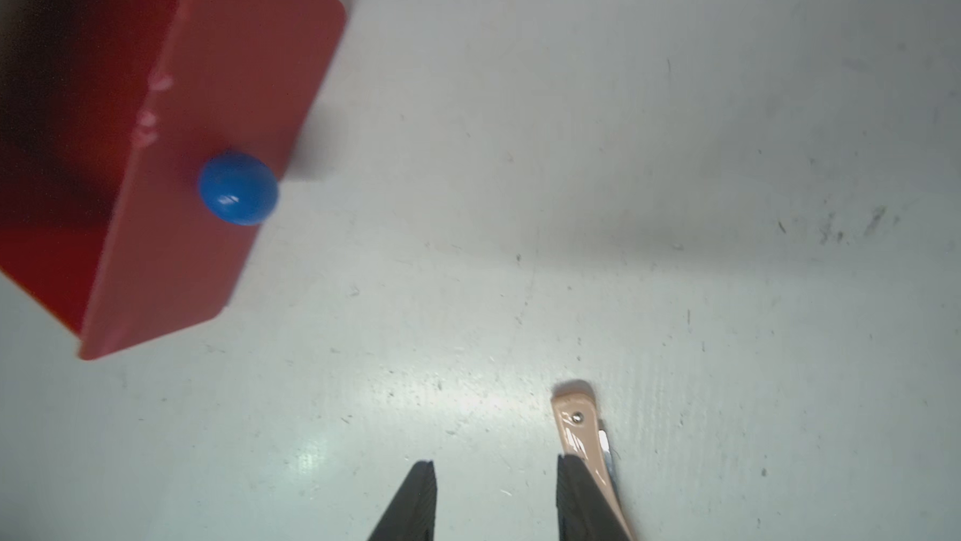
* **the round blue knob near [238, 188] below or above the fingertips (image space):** above
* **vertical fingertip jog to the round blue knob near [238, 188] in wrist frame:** 45 millimetres up
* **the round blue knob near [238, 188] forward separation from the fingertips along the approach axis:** 94 millimetres
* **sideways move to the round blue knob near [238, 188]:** 104 millimetres left
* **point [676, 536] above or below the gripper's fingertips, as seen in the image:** below
